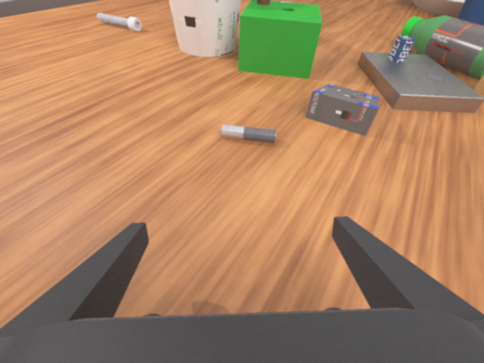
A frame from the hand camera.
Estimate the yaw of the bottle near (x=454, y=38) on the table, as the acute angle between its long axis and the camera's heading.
26°
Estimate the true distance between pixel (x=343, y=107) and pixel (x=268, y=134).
2.8 inches
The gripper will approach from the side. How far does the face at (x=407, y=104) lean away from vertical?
0°
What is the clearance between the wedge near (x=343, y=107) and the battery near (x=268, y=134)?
1.8 inches
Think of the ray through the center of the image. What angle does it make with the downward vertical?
44°
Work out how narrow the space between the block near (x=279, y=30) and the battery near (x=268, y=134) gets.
5.0 inches
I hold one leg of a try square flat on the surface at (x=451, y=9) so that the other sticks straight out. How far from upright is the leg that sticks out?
38°
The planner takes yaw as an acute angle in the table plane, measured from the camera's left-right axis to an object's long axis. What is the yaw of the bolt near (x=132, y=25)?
26°
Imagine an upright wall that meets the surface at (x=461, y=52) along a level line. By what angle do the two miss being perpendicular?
90°
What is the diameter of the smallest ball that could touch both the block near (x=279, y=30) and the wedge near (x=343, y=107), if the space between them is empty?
1.0 inches
